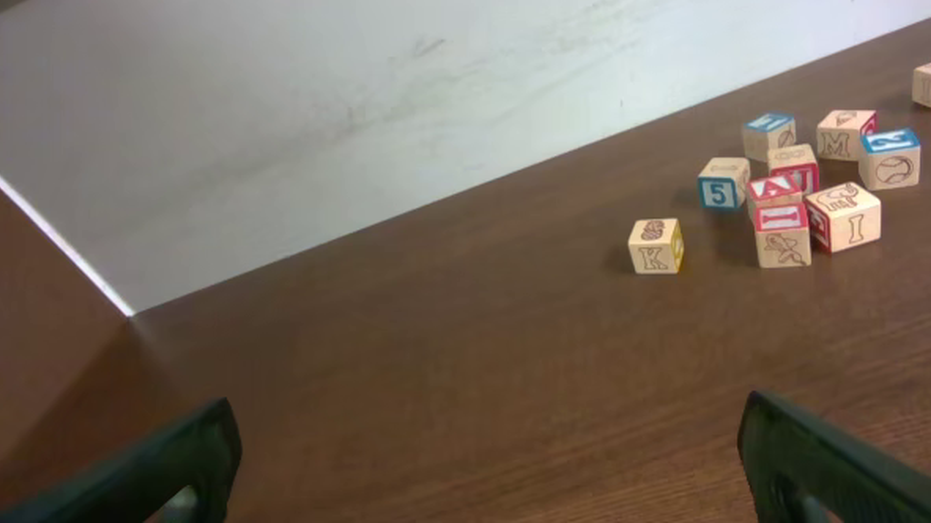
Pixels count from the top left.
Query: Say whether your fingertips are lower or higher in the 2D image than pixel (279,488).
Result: The fingertips are higher in the 2D image.
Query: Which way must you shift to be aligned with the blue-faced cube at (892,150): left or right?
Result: From what I can see, right.
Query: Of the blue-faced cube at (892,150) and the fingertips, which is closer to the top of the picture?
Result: The blue-faced cube at (892,150) is nearer the top of the picture than the fingertips.
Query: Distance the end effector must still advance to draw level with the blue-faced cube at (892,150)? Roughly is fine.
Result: I'd say 27 centimeters.
